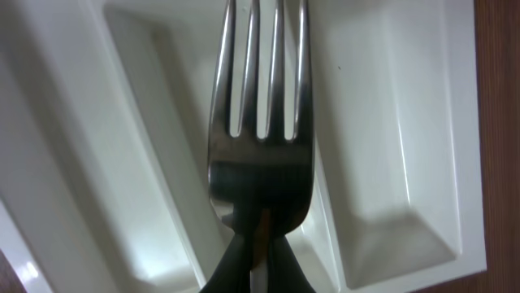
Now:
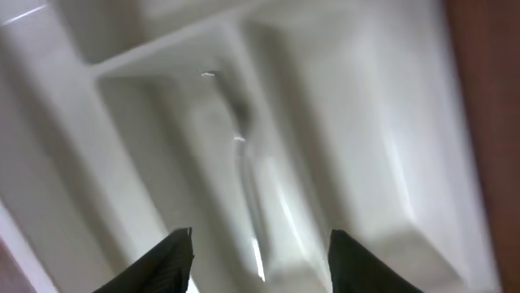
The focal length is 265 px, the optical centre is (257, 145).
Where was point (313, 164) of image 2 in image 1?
[322, 137]
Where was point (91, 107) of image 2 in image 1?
[83, 46]
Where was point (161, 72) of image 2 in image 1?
[174, 14]
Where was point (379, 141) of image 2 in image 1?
[389, 120]
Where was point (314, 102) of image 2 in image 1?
[331, 71]
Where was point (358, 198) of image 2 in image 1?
[362, 177]
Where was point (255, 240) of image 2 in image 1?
hidden
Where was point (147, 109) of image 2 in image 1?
[153, 55]
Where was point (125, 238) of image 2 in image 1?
[108, 202]
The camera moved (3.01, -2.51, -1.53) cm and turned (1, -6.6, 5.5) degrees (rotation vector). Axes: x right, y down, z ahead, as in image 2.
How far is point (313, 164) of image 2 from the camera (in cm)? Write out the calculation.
Match in image 1: (322, 137)
Lens distortion: small
With the camera's turn undone = (322, 137) rotated by (-1, 6.6, -5.5) degrees = (354, 134)
Parallax in x = 354 - 313 = 41 px
Pixels from centre = 354 - 257 = 97 px
Depth = (focal length * move right - pixels from centre * move ahead) / parallax = (265 * 3.01 - 97 * (-1.53)) / 41 = (797.65 - (-148.41)) / 41 = 946.06 / 41 = 23.1 cm
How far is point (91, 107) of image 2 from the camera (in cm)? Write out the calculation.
Match in image 1: (83, 46)
Lens distortion: small
With the camera's turn undone = (83, 46) rotated by (-1, 6.6, -5.5) degrees = (117, 72)
Parallax in y = 72 - 107 = -35 px
Pixels from centre = 72 - 145 = -73 px
Depth = (focal length * move down - pixels from centre * move ahead) / parallax = (265 * (-2.51) - (-73) * (-1.53)) / (-35) = (-665.15 - 111.69) / (-35) = -776.84 / (-35) = 22.2 cm
